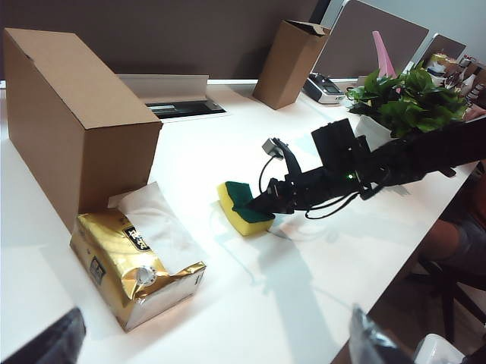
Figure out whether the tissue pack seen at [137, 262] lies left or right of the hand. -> Left.
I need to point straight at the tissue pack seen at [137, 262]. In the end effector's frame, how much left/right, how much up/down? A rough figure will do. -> 12 centimeters to the left, then 18 centimeters down.
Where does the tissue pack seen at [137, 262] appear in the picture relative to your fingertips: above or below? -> Above.
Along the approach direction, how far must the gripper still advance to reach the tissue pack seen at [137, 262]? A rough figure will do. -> 22 centimeters.
